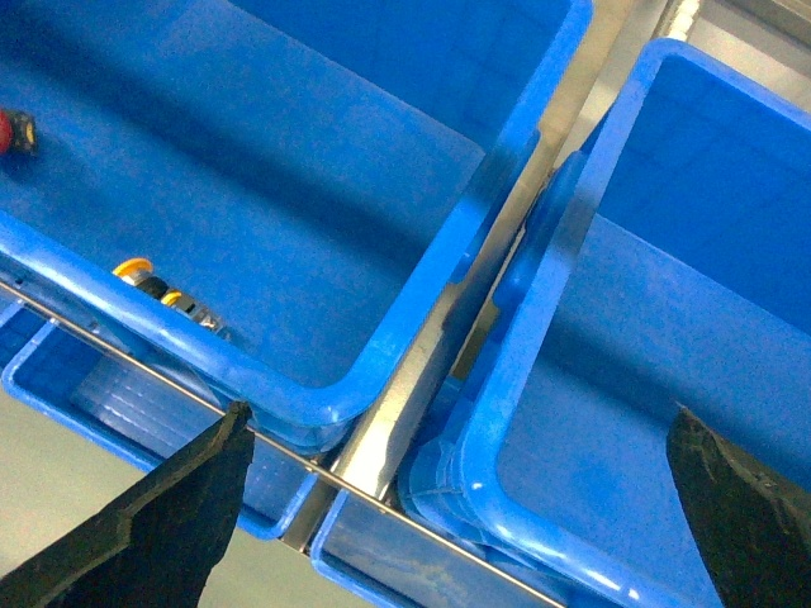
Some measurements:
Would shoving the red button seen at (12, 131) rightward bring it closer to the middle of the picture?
yes

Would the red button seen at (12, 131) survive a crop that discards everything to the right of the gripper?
yes

